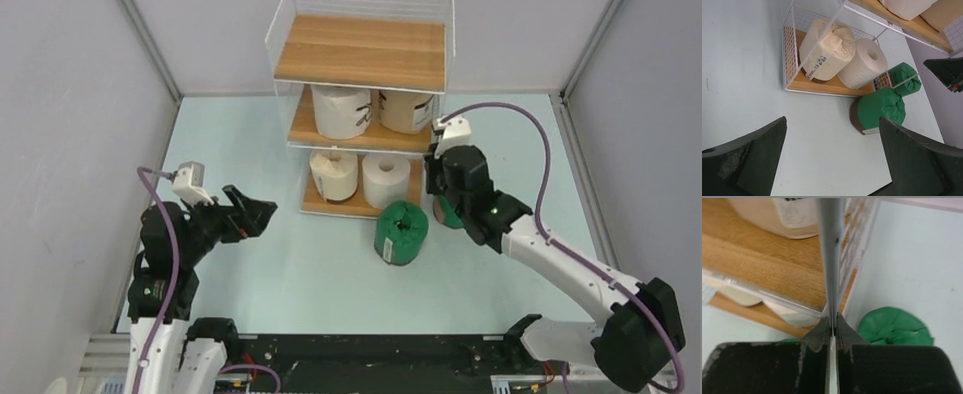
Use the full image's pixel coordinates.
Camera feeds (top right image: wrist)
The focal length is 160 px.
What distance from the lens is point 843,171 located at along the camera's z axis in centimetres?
40.2

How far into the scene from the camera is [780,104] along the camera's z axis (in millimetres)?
368

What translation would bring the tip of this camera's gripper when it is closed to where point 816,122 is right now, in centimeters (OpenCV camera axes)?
(-4.3, 4.2, 25.5)

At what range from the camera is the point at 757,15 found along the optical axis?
1.329ft

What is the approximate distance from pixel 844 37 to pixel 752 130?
11.00 inches

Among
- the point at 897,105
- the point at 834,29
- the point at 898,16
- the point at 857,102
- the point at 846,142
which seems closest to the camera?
the point at 898,16

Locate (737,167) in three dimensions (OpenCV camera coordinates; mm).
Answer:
(-45, 31, 73)

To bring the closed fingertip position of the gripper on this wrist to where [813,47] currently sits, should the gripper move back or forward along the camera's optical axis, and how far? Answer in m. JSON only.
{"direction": "forward", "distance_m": 0.176}

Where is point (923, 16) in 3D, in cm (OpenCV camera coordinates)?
(18.2, -16.8, 31.8)

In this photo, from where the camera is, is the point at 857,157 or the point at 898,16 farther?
the point at 857,157

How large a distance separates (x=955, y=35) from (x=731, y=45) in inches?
35.74

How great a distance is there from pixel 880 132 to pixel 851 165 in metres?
0.314

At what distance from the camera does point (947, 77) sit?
36.1 cm

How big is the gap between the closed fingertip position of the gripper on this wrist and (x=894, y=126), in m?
0.058

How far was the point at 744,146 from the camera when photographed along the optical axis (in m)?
0.080

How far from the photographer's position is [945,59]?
36.2 cm

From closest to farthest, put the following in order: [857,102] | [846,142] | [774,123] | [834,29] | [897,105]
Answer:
[774,123] < [834,29] < [897,105] < [846,142] < [857,102]

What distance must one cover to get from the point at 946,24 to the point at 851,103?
0.962 feet

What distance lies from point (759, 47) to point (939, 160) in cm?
41.6

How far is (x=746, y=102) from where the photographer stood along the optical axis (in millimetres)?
330

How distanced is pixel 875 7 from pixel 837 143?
0.318 meters

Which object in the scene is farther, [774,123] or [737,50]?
[737,50]

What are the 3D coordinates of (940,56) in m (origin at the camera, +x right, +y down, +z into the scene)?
(0.536, -0.215, 0.795)

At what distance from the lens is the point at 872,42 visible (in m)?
0.452

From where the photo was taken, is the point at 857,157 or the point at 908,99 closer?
the point at 857,157

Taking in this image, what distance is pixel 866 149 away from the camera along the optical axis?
466 mm

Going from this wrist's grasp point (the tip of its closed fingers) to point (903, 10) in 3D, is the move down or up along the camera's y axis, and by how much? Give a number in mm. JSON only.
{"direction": "up", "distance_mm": 155}
